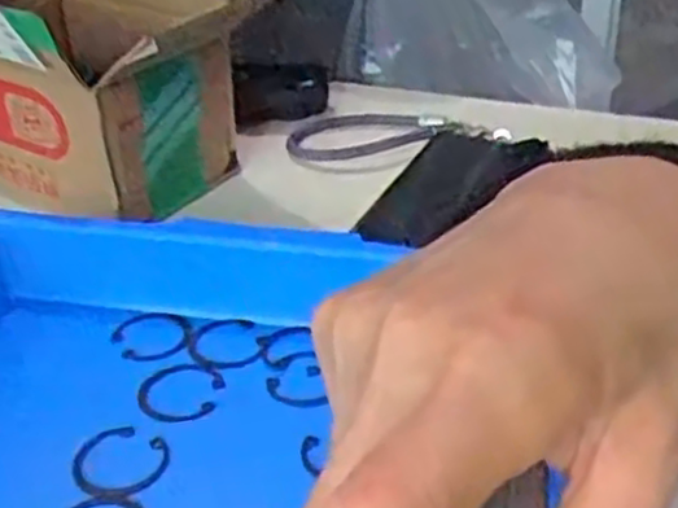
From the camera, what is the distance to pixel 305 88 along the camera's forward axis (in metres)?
0.652

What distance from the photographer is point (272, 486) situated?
1.130 feet

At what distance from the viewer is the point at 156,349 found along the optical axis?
421 millimetres

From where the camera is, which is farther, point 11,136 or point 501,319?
point 11,136

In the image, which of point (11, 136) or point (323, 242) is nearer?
point (323, 242)

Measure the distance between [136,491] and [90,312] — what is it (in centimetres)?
12.3

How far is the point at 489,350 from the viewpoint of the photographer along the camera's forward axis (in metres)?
0.164

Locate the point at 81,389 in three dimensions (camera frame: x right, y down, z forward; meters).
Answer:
(-0.115, 0.061, 0.408)

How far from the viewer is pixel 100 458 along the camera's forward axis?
0.356 metres

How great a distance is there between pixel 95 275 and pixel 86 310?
0.064ft

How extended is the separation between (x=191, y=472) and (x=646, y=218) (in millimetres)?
207

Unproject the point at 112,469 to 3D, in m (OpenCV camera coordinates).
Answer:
(-0.087, 0.083, 0.350)

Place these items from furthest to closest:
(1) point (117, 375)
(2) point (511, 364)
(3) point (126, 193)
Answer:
(3) point (126, 193) > (1) point (117, 375) > (2) point (511, 364)

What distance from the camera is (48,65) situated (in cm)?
44.5

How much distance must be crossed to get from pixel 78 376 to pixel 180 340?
48mm

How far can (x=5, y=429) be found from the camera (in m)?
0.383

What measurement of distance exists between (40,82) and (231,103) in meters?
0.160

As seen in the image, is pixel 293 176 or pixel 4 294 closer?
pixel 4 294

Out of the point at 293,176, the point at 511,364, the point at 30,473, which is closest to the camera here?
the point at 511,364

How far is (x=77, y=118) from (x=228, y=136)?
126 millimetres

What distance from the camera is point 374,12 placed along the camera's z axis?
2.237 ft

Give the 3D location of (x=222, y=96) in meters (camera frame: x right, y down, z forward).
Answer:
(-0.074, -0.100, 0.577)

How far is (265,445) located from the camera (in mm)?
362
